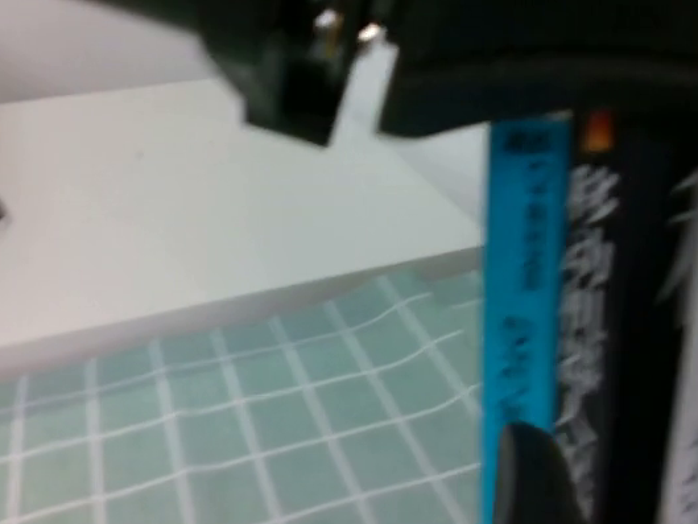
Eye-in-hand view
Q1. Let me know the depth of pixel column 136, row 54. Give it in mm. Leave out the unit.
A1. 1068

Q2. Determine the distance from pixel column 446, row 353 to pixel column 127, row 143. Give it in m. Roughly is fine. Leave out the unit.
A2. 0.50

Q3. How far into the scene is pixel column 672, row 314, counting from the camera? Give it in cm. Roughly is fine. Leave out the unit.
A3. 12

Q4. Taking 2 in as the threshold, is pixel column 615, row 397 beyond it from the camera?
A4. yes

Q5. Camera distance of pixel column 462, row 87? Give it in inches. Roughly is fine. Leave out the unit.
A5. 4

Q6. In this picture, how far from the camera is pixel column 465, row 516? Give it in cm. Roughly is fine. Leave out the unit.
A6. 37

